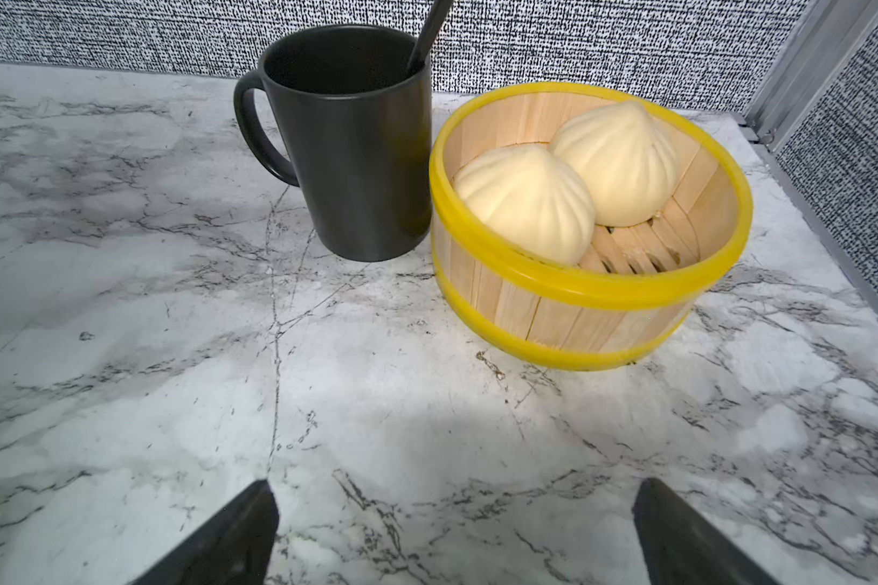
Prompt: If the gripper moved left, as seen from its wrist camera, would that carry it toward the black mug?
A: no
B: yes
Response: B

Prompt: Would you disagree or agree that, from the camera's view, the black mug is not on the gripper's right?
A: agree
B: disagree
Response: A

